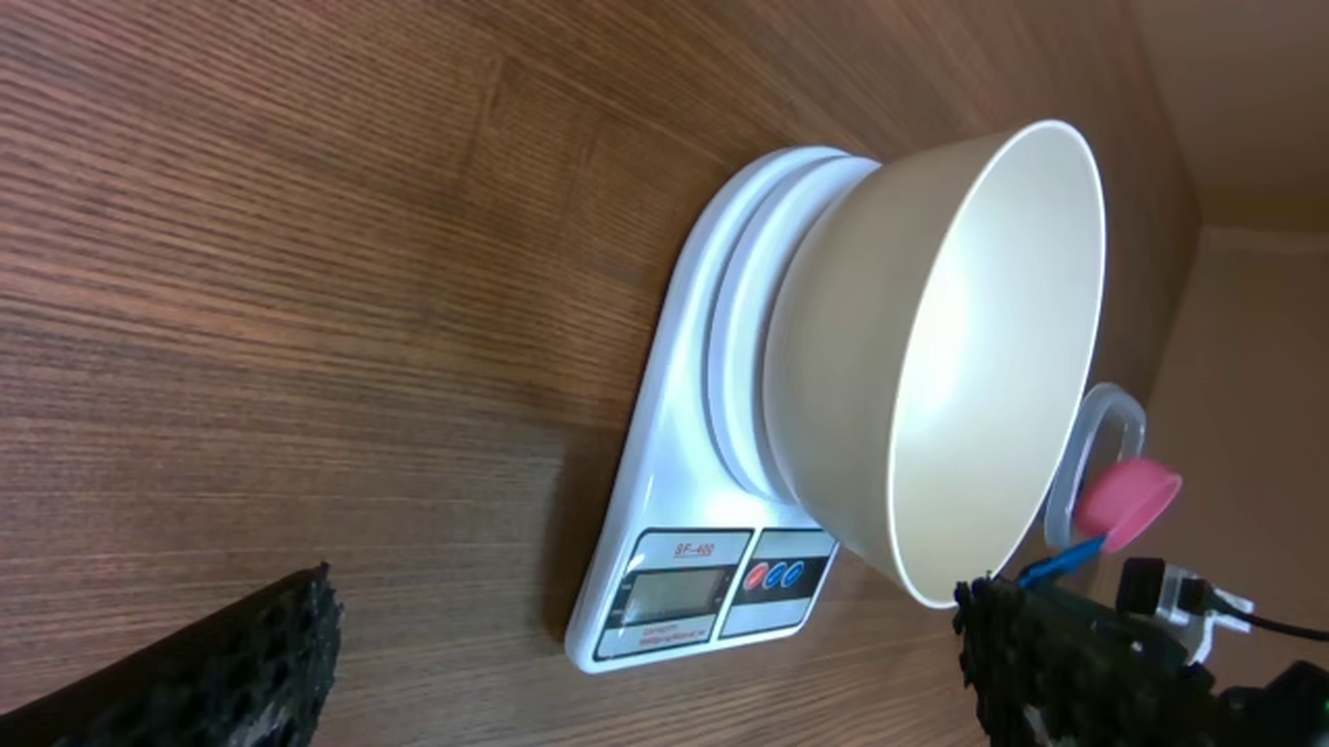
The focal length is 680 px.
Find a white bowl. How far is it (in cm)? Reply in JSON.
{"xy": [920, 494], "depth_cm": 28.9}
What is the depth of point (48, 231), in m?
0.136
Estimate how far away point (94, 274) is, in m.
0.142
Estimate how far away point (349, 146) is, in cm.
17.0
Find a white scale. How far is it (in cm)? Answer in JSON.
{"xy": [702, 584], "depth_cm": 27.5}
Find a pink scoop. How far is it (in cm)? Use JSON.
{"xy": [1132, 490], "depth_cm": 46.9}
